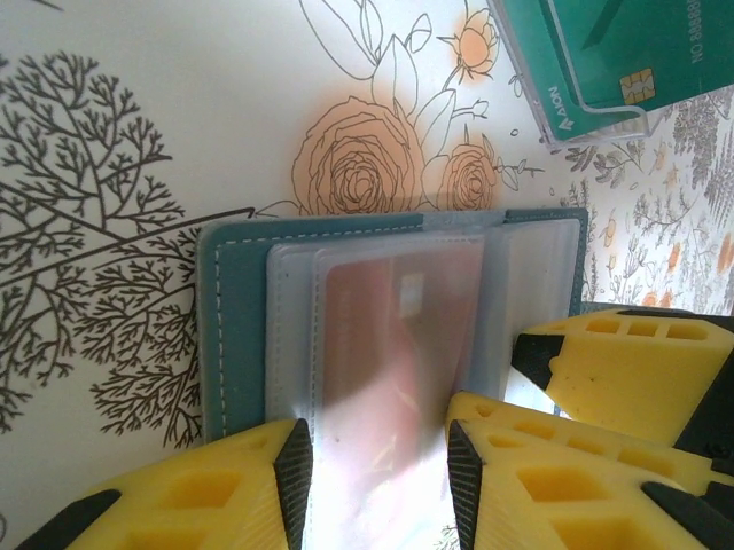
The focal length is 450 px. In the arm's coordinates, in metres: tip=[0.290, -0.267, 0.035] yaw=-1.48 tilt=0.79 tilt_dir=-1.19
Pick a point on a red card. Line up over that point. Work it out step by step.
Red card: at (395, 331)
Where the gripper would land: (352, 422)
Gap right in the picture ~ 0.013 m
Gap up in the picture ~ 0.019 m
Picture right, in the arm's axes = (cos(yaw), sin(yaw)) = (cos(-1.48), sin(-1.48)) = (0.091, -0.996)
Picture up, in the arm's axes = (-sin(yaw), cos(yaw)) = (0.996, 0.091)
Move = gap right * picture right + gap up * picture up = 0.013 * (0.091, -0.996) + 0.019 * (0.996, 0.091) = (0.020, -0.011) m
Goal = tip + move = (0.290, -0.267) + (0.020, -0.011) = (0.310, -0.278) m
Length of the move = sqrt(0.020**2 + (-0.011)**2) = 0.023 m
Lined up already (within 0.02 m)? 0.023 >= 0.02, so no
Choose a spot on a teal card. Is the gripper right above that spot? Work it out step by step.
Teal card: at (595, 57)
Where the gripper would land: (352, 422)
Gap right in the picture ~ 0.087 m
Gap up in the picture ~ 0.085 m
Picture right, in the arm's axes = (cos(yaw), sin(yaw)) = (cos(-1.48), sin(-1.48)) = (0.091, -0.996)
Picture up, in the arm's axes = (-sin(yaw), cos(yaw)) = (0.996, 0.091)
Move = gap right * picture right + gap up * picture up = 0.087 * (0.091, -0.996) + 0.085 * (0.996, 0.091) = (0.093, -0.079) m
Goal = tip + move = (0.290, -0.267) + (0.093, -0.079) = (0.383, -0.346) m
Length of the move = sqrt(0.093**2 + (-0.079)**2) = 0.122 m
Lined up (within 0.02 m)? 0.122 >= 0.02, so no
